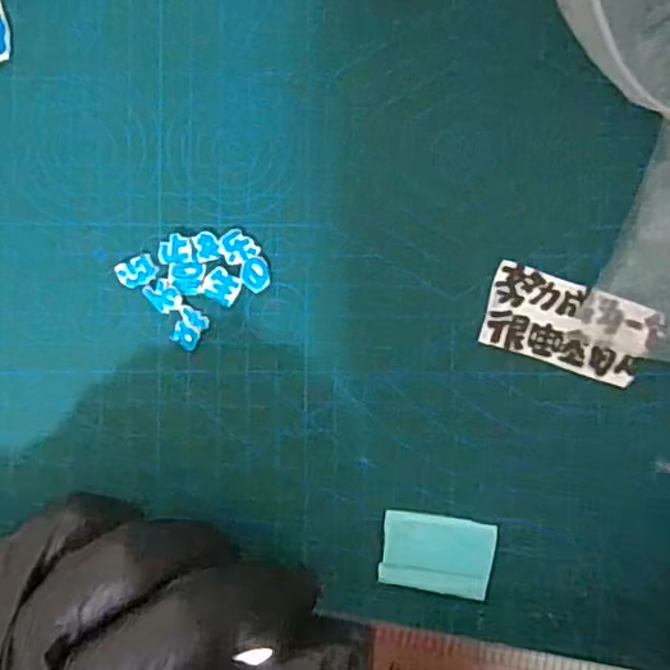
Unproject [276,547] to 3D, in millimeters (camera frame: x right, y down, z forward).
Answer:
(-20, 72, 249)

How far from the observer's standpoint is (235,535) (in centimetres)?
24.7

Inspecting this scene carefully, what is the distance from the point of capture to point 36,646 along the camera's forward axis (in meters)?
0.180

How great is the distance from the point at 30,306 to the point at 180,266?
5.3 cm

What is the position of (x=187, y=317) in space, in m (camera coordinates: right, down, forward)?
(-0.050, -0.006, 0.250)

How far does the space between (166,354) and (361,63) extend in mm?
119

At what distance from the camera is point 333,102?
24.8cm

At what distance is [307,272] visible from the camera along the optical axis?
24.9cm

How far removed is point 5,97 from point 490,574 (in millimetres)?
230

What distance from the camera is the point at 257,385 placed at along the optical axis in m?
0.249

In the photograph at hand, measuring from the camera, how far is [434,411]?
25.1 centimetres

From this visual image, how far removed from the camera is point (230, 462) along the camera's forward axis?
24.7 cm

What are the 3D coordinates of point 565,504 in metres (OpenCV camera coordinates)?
(0.079, 0.058, 0.250)

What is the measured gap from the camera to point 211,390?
24.9 cm

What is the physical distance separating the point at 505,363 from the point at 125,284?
13.2cm

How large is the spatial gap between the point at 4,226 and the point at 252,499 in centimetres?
12.4

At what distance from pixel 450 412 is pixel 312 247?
0.073m

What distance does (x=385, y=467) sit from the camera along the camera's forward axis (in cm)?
25.1
